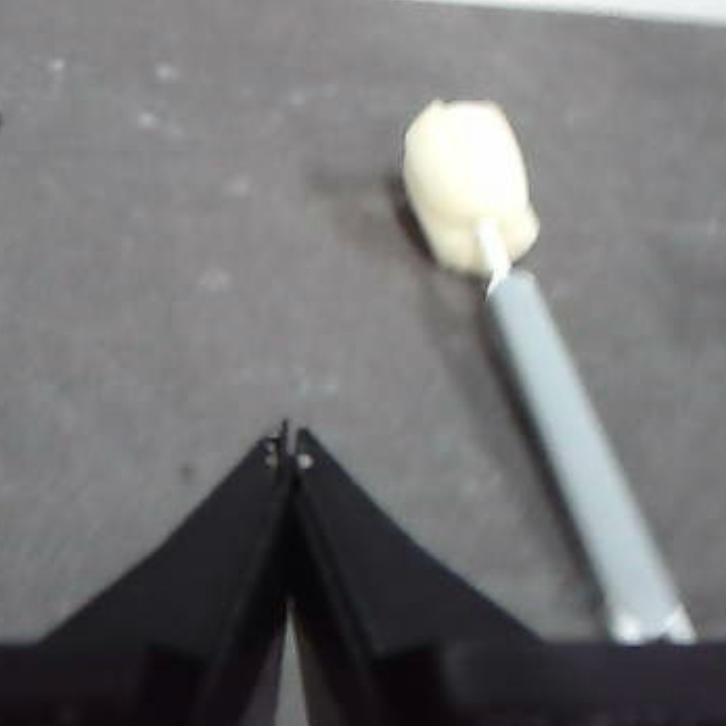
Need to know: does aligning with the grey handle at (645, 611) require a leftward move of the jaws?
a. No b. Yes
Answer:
a
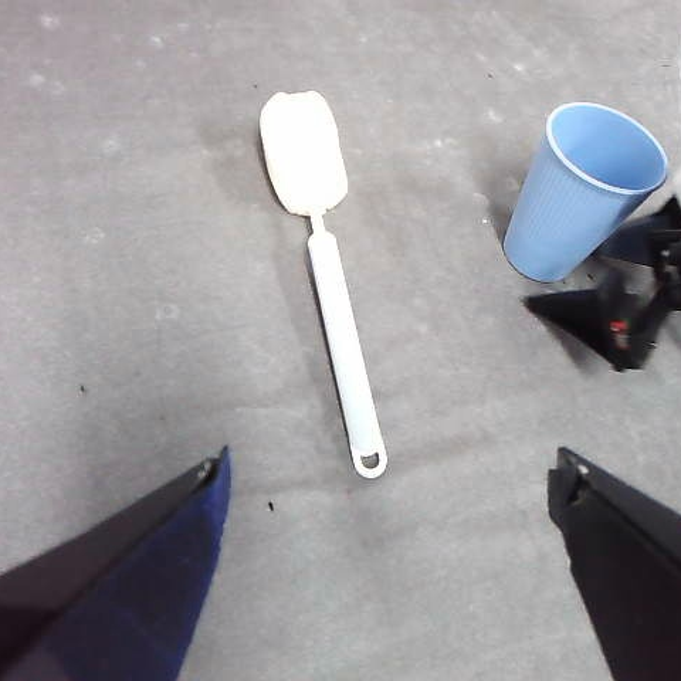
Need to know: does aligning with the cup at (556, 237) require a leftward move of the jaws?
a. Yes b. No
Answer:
b
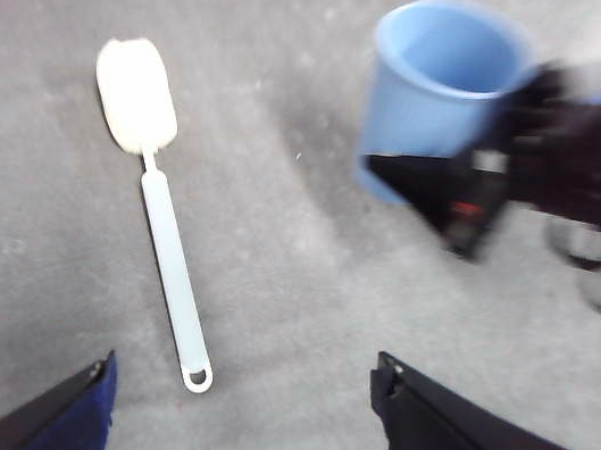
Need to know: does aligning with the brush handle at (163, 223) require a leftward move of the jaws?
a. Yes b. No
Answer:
a
